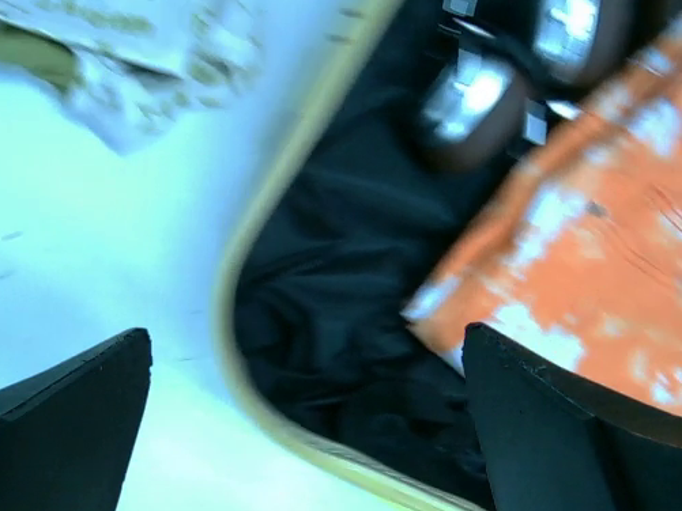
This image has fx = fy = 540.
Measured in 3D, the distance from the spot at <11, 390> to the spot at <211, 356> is 28.1 centimeters.
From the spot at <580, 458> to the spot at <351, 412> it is 24.4 centimeters.
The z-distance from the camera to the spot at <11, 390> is 9.8 centimeters.
